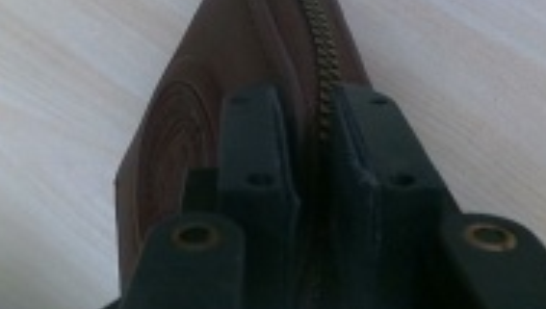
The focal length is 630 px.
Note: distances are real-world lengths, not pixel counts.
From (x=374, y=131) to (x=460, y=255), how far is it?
0.026 m

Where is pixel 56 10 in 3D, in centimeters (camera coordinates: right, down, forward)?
(-7.6, -5.1, 21.4)

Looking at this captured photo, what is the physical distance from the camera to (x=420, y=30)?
202 millimetres

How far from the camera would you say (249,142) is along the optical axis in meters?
0.091

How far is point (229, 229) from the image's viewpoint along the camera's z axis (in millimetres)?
74

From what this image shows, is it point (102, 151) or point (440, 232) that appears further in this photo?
point (102, 151)

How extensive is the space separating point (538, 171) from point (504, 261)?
0.152m

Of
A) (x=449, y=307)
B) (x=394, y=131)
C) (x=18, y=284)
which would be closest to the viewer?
(x=449, y=307)

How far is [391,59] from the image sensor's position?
20.6cm

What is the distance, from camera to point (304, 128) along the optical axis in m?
0.111

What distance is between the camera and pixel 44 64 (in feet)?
0.721

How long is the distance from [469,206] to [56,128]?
14.7 cm

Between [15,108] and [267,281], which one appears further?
[15,108]

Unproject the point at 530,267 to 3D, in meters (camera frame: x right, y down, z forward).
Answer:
(0.027, 0.012, 0.070)

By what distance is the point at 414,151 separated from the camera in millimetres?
87

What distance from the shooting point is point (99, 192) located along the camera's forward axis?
0.753 feet

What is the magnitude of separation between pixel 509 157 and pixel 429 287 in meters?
0.145

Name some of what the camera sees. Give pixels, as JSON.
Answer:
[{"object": "wallet", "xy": [244, 41]}]
